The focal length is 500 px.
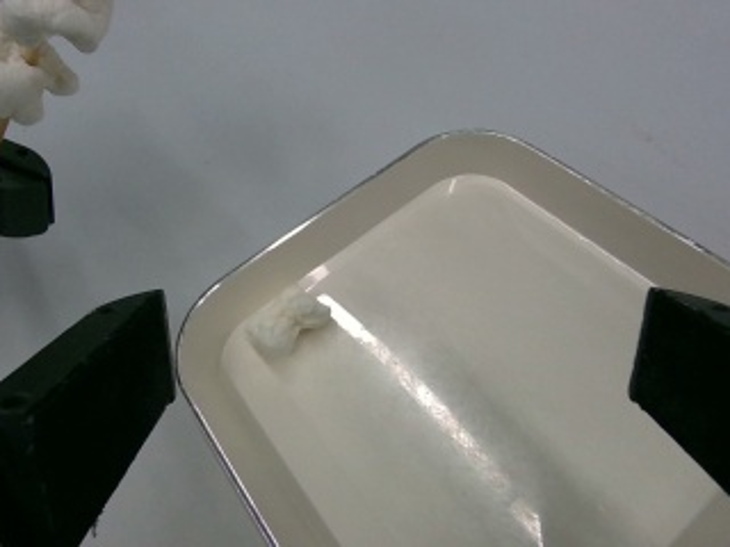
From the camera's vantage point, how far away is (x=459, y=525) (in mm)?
134

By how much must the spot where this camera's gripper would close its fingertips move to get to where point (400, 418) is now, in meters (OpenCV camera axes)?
(0.004, 0.038, 0.040)

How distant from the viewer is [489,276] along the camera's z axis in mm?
177

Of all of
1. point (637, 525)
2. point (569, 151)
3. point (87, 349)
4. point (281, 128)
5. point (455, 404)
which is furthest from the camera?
point (281, 128)

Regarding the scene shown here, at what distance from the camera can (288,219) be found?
0.21 meters

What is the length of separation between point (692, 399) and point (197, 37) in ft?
1.05

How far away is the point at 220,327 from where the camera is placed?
174 millimetres

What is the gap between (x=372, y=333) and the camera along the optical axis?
0.558ft

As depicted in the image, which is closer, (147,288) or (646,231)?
(646,231)

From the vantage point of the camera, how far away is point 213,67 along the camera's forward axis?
0.929 feet

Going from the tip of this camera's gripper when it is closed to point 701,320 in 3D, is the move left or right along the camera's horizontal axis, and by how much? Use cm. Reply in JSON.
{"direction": "right", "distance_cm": 4.6}

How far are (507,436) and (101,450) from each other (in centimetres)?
11.2

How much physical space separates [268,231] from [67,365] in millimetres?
145

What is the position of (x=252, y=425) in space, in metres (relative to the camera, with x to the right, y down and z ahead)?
(-0.036, 0.049, 0.158)

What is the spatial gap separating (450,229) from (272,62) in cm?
15.7

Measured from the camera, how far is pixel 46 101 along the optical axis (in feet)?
0.94

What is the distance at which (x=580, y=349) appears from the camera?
157 mm

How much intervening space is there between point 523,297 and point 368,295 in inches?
2.11

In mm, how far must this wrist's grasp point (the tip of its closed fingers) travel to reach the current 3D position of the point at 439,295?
66

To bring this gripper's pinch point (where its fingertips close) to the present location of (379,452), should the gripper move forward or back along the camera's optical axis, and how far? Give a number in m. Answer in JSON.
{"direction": "forward", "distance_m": 0.036}

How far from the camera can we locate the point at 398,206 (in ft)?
0.65

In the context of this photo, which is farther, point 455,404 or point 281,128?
point 281,128

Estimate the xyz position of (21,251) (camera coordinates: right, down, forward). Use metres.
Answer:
(-0.155, -0.010, 0.220)

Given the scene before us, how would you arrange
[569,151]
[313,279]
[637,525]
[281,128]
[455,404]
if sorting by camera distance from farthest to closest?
[281,128] → [569,151] → [313,279] → [455,404] → [637,525]

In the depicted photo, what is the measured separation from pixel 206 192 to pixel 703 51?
0.24 m

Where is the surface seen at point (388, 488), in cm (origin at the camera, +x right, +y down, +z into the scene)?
(0.7, 6.2, 14.2)
